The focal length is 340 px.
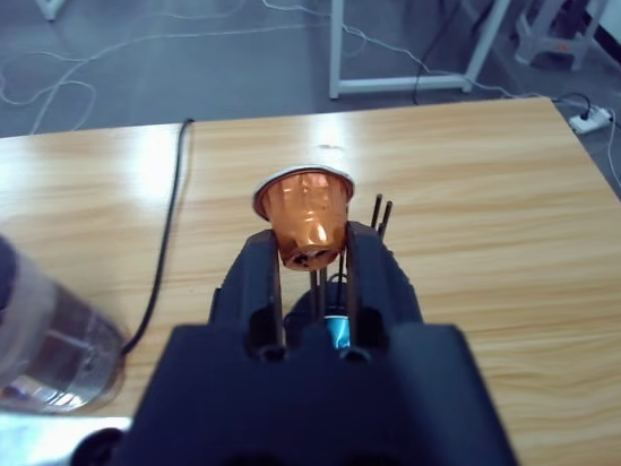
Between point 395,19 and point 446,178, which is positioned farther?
point 395,19

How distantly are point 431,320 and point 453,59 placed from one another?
209.0 centimetres

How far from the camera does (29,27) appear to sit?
2245mm

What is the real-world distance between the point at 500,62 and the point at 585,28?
1.337 feet

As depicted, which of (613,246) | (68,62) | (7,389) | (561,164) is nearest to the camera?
(7,389)

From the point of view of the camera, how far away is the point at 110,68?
1957 millimetres

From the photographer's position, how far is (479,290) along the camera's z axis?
0.380 metres

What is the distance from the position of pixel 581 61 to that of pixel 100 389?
2515mm

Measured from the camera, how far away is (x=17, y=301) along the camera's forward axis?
0.207 metres

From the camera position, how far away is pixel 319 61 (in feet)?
6.498

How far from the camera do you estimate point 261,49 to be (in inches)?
80.85

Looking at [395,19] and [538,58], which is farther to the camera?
[395,19]

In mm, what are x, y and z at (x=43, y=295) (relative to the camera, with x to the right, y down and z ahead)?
(-186, 44, 232)

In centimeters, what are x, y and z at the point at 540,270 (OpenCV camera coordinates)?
(27.2, 4.5, 39.2)

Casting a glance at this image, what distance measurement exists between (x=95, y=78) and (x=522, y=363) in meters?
2.337

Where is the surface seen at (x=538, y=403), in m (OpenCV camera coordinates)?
(0.222, 0.166, 0.315)

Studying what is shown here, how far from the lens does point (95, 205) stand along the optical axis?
455mm

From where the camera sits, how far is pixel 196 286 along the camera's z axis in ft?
1.275

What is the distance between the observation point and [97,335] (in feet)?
0.968

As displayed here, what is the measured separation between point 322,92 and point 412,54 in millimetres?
644

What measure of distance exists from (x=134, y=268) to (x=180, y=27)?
2.327 m

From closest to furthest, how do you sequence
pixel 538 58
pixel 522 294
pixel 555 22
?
pixel 522 294
pixel 555 22
pixel 538 58
